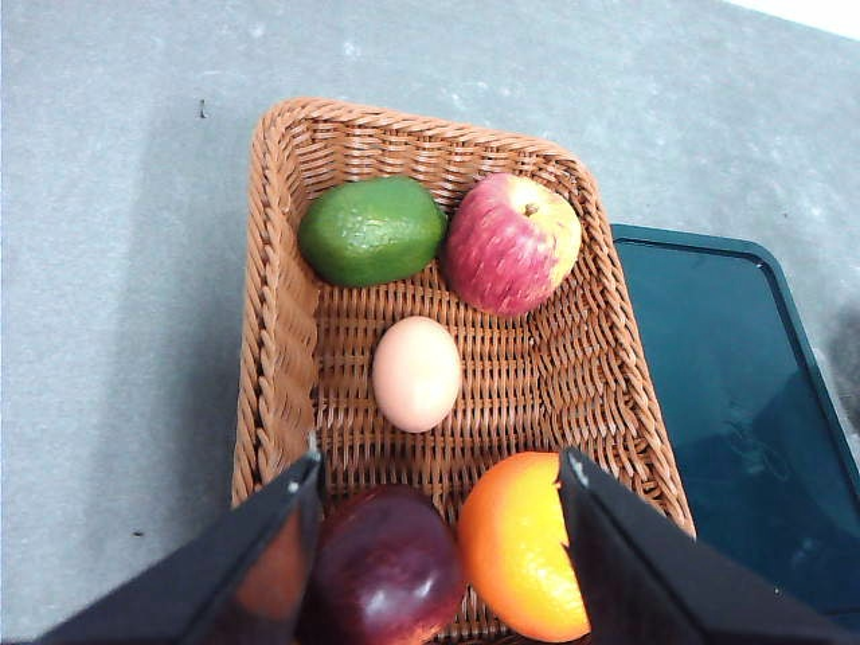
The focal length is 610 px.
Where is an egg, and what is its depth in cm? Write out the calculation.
Position in the image: (417, 359)
Opposite edges: (417, 316), (417, 432)
Span in pixels = 432 − 316 = 116 px
Actual span ≈ 5.8 cm
Depth = focal length × actual span ÷ span in pixels = 610 × 5.8 ÷ 116 = 30.5 cm
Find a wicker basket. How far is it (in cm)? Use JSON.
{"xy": [556, 379], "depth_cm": 34.5}
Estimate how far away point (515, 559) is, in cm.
24.6
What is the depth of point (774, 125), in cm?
59.1
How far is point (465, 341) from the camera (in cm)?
35.2
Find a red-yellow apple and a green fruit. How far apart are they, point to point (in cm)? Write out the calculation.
Red-yellow apple: at (515, 235), depth ≈ 30.8 cm
Green fruit: at (371, 231), depth ≈ 30.2 cm
Offset in the image plane ≈ 7.2 cm
Depth offset = 30.8 − 30.2 = 0.6 cm
Distance = √(offset in the image plane² + depth offset²) = √(7.2² + 0.6²) = 7.2 cm
